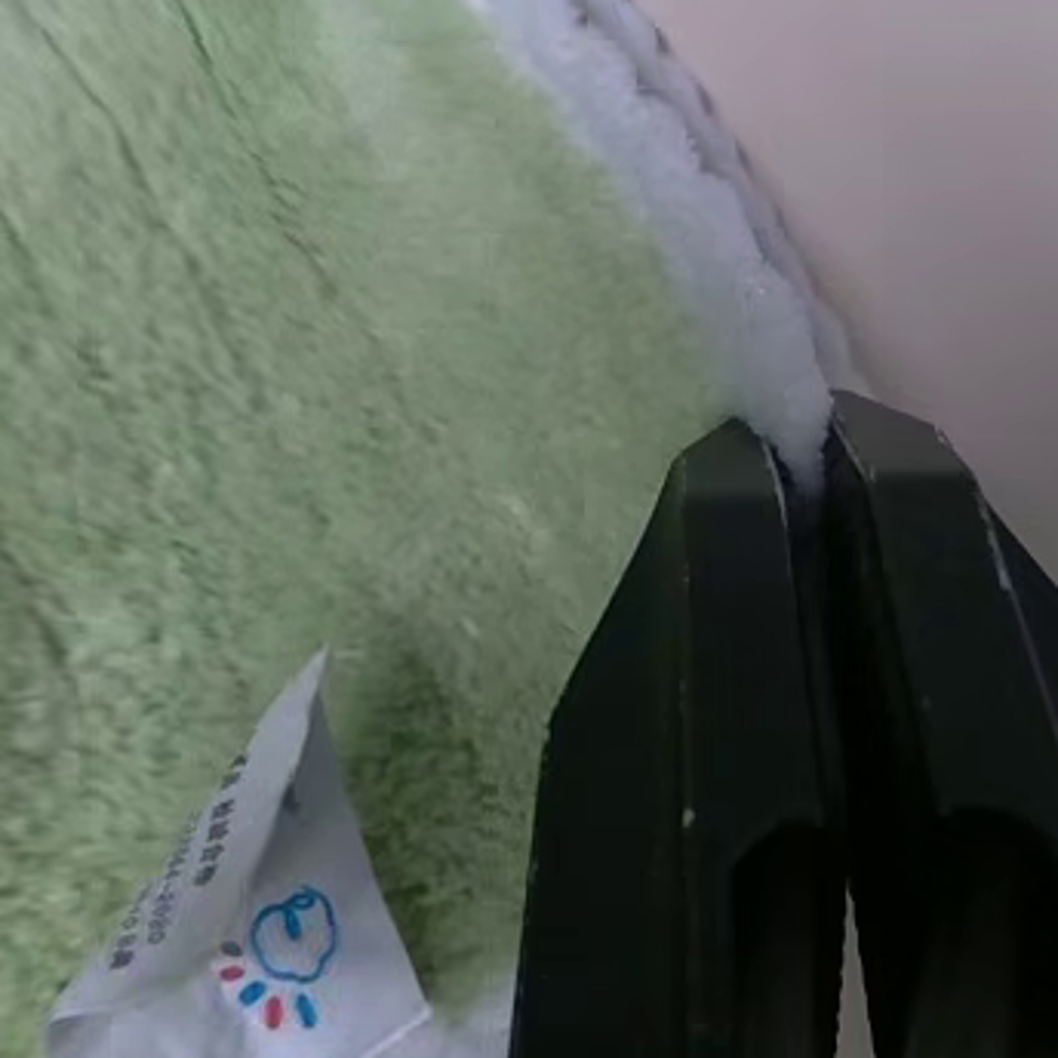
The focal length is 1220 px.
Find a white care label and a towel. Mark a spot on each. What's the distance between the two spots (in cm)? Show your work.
White care label: pixel (250, 982), depth ≈ 9.6 cm
Towel: pixel (216, 290), depth ≈ 11.1 cm
Gap across the image ≈ 5.7 cm
Depth gap = 11.1 − 9.6 = 1.5 cm
Distance = √(gap across the image² + depth gap²) = √(5.7² + 1.5²) = 5.9 cm
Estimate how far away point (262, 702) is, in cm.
10.6
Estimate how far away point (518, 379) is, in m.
0.106
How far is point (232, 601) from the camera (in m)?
0.107
